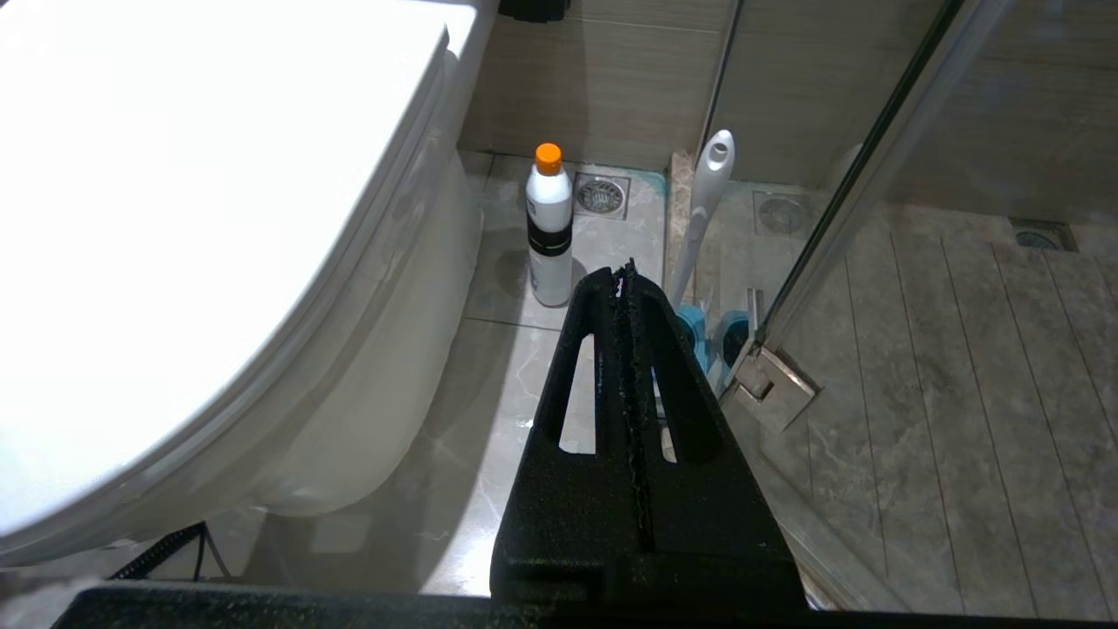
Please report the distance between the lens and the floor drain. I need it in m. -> 1.03 m
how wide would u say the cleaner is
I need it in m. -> 0.06 m
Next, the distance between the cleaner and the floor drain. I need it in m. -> 0.32 m
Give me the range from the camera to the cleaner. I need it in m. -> 0.75 m
